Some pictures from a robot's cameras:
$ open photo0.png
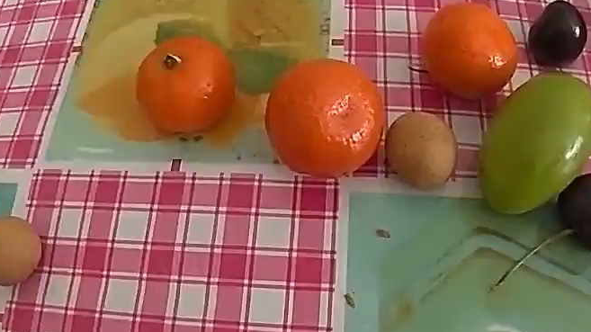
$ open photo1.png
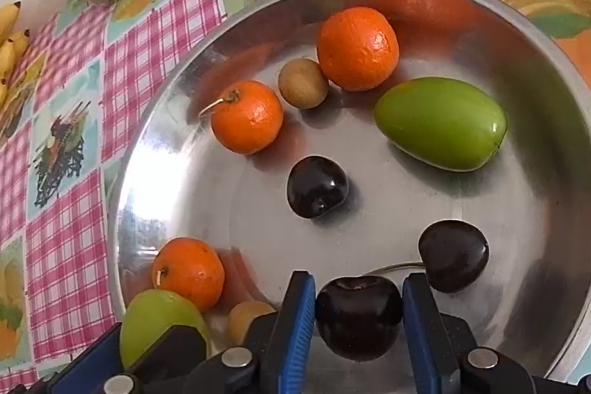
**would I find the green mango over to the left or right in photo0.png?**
right

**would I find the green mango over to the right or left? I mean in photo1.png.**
right

